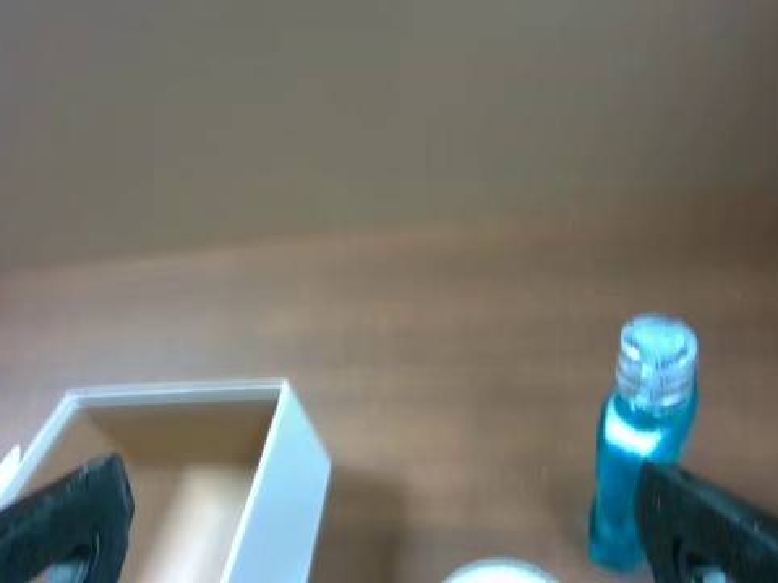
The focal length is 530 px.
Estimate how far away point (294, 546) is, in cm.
34.0
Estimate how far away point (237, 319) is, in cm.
59.5
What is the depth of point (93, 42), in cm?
55.5
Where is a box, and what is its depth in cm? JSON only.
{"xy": [214, 442], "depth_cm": 42.0}
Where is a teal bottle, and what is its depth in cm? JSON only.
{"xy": [650, 404], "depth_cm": 23.7}
